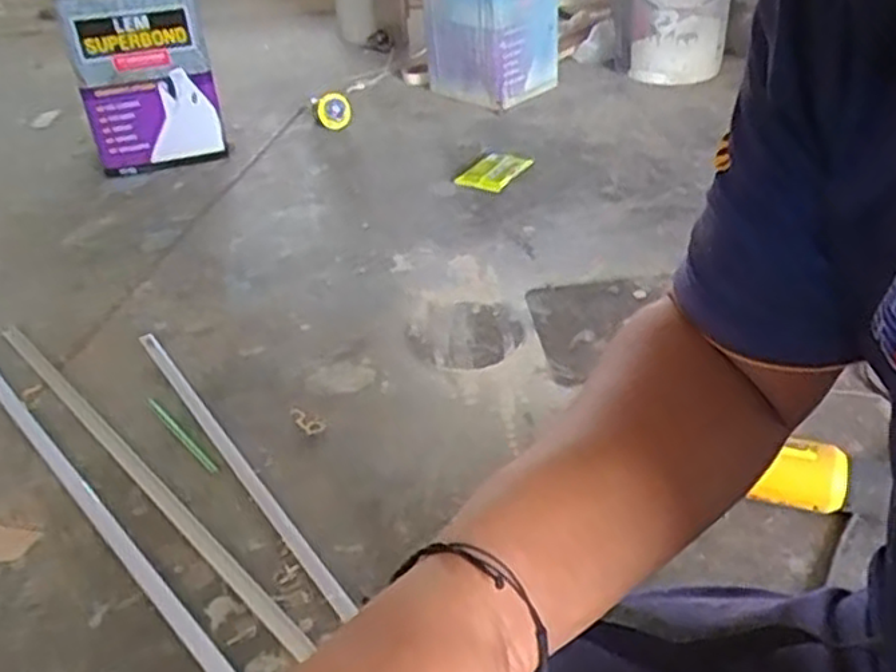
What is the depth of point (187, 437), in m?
1.016
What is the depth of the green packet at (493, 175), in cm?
162.1
